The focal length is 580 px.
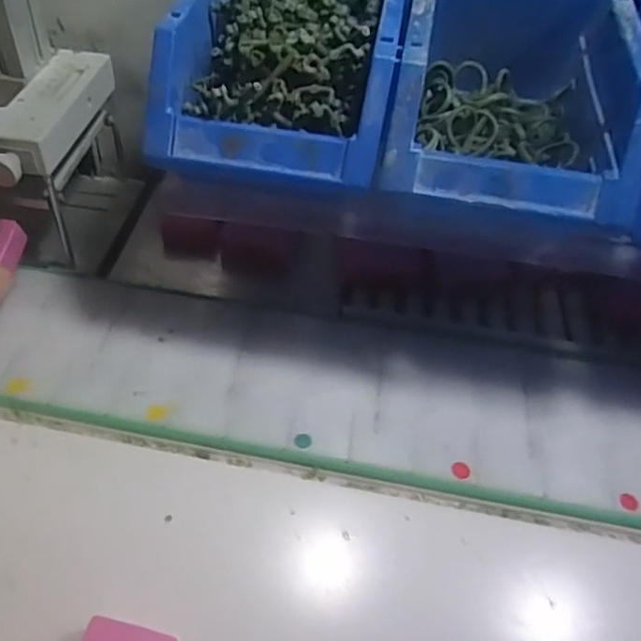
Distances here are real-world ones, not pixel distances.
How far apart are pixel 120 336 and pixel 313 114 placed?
19.4cm

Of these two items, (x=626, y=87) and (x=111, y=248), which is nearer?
(x=626, y=87)

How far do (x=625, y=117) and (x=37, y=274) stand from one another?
0.38m

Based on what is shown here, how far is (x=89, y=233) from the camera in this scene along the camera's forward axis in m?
0.47

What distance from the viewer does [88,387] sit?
0.36 meters

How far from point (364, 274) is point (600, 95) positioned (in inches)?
7.09

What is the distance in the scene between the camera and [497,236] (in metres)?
0.34

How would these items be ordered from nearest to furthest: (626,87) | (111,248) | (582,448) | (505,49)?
(626,87) < (582,448) < (505,49) < (111,248)

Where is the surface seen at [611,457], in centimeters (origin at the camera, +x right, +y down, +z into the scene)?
(17.5, 8.5, 37.5)

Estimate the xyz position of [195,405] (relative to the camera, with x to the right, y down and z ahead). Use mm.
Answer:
(-81, 55, 363)

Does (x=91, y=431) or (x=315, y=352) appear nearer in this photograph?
(x=91, y=431)

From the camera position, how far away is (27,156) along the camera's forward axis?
0.37 m

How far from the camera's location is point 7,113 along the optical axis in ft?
1.25

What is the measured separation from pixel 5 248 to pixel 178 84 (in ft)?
0.57

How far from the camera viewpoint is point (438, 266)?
1.542 feet

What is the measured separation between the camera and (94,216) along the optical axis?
0.48 metres

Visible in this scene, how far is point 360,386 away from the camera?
1.281 feet

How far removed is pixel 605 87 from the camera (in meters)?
0.35

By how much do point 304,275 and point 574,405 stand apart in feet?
0.68

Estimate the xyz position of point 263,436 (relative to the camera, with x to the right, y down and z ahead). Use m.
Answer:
(-0.036, 0.072, 0.354)

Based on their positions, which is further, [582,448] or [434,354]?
[434,354]

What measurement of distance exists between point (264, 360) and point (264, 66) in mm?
179

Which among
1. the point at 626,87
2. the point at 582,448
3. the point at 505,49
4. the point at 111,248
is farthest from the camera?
the point at 111,248
